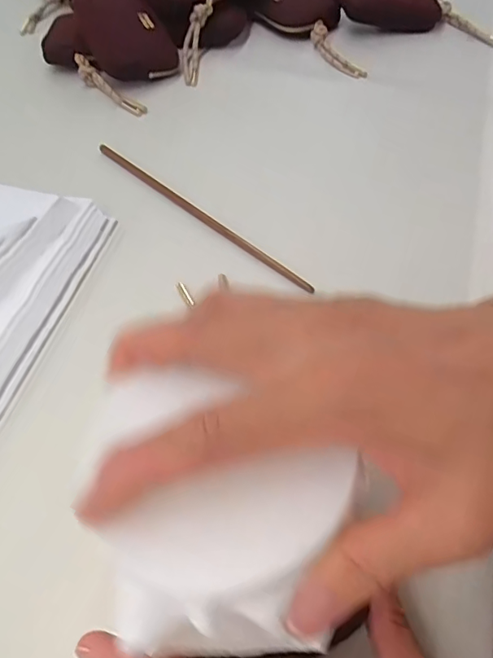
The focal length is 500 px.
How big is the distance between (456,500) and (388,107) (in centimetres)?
49.6

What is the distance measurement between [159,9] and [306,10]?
0.176m

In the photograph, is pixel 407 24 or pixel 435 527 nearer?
pixel 435 527

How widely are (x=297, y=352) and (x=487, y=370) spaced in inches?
2.25

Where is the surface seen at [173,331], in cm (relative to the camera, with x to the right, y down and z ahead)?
(-2.6, 0.1, 18.3)

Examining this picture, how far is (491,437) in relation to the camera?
0.145 meters

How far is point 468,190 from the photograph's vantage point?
0.572m

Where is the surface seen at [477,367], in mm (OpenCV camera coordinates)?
(70, 12, 152)

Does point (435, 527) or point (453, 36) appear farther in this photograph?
point (453, 36)

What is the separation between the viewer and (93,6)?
53.9cm

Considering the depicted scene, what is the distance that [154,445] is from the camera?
145 millimetres

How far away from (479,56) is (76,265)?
0.488m

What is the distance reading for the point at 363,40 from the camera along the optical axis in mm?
591

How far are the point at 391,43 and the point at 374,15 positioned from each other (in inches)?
1.44

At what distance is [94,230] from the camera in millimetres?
386

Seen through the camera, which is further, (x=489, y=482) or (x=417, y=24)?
(x=417, y=24)

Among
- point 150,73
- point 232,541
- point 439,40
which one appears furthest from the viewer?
point 439,40

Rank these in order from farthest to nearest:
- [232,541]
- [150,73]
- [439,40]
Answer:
1. [439,40]
2. [150,73]
3. [232,541]

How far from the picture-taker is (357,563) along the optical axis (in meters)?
0.148

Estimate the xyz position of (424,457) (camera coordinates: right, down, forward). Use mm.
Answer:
(51, 37, 146)

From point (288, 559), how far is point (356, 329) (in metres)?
0.071

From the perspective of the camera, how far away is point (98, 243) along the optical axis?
0.386 metres

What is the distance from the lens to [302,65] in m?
0.541
